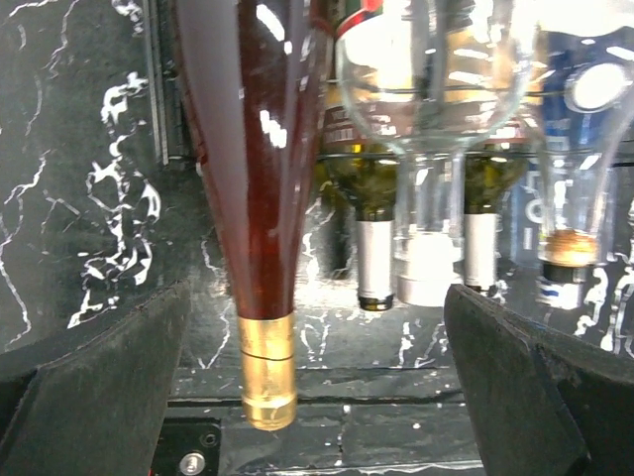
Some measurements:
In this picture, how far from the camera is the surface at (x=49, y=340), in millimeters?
Roughly 92 millimeters.
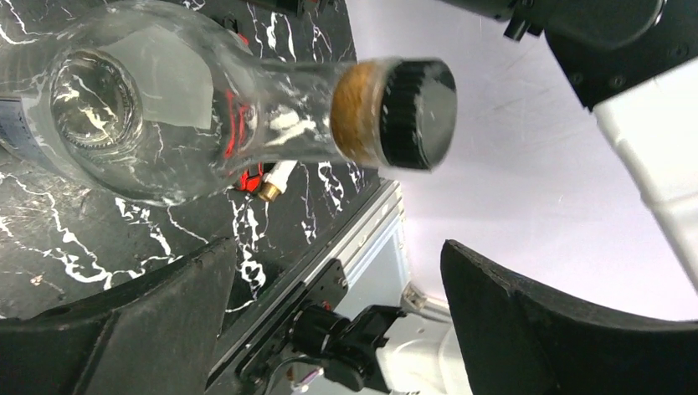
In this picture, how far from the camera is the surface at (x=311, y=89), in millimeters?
Roughly 99 millimeters.
